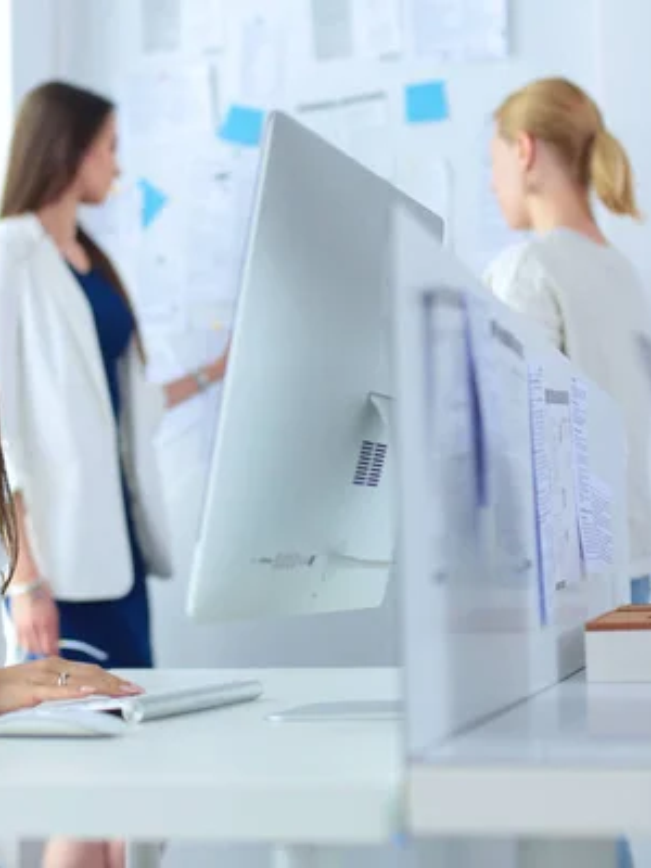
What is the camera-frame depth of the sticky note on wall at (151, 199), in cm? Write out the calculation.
Opposite edges: (142, 177), (146, 227)
Physical size across the line of sight ~ 12.3 cm
Size in the image = sqrt((146 - 142)**2 + (227 - 177)**2) = 50 px
Focal length ~ 1610 px
Distance from the camera = focal length * physical size / size in the image = 1610 * 12.3 / 50 = 396.1 cm
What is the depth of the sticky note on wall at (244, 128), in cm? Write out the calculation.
Opposite edges: (219, 126), (262, 135)
Physical size across the line of sight ~ 10.5 cm
Size in the image = sqrt((262 - 219)**2 + (135 - 126)**2) = 44 px
Distance from the camera = focal length * physical size / size in the image = 1610 * 10.5 / 44 = 384.2 cm
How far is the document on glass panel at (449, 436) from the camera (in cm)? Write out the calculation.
Opposite edges: (445, 290), (463, 577)
Physical size across the line of sight ~ 16.5 cm
Size in the image = sqrt((463 - 445)**2 + (577 - 290)**2) = 288 px
Distance from the camera = focal length * physical size / size in the image = 1610 * 16.5 / 288 = 92.2 cm
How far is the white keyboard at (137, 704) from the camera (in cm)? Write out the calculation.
Opposite edges: (40, 708), (259, 681)
Physical size across the line of sight ~ 18.5 cm
Size in the image = sqrt((259 - 40)**2 + (708 - 681)**2) = 221 px
Distance from the camera = focal length * physical size / size in the image = 1610 * 18.5 / 221 = 134.8 cm
